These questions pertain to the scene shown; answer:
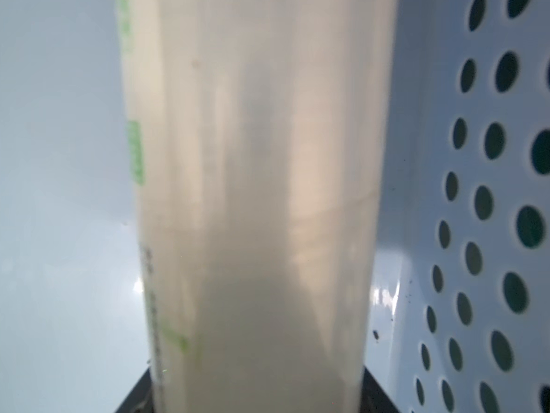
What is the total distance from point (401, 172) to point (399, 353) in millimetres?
74

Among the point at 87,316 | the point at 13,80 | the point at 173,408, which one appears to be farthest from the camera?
the point at 87,316

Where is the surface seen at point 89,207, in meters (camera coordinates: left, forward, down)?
(0.078, 0.126, 0.000)

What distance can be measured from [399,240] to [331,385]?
7.8cm

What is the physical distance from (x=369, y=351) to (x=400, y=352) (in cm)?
1.3

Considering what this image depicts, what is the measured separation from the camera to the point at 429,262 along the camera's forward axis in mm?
123

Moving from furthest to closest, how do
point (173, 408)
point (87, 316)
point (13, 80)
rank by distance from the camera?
point (87, 316), point (13, 80), point (173, 408)

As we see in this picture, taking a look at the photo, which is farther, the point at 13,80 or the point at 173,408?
the point at 13,80

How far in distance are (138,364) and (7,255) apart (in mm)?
76

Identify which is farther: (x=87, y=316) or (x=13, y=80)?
(x=87, y=316)

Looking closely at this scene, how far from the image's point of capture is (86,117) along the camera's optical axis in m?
0.12

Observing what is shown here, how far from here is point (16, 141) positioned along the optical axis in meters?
0.12

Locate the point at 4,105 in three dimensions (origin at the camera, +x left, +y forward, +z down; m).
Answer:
(0.107, 0.114, -0.037)

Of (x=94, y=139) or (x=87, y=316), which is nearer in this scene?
(x=94, y=139)

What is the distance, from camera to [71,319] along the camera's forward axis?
142mm

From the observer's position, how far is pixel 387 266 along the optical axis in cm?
13.2

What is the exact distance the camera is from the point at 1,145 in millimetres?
118

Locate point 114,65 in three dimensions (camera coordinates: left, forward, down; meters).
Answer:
(0.059, 0.110, -0.048)

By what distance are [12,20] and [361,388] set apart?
0.16 meters

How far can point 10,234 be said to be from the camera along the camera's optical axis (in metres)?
0.13

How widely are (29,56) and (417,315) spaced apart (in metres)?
0.18

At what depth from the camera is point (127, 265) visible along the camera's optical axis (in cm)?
13.3

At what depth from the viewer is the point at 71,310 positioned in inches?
5.52
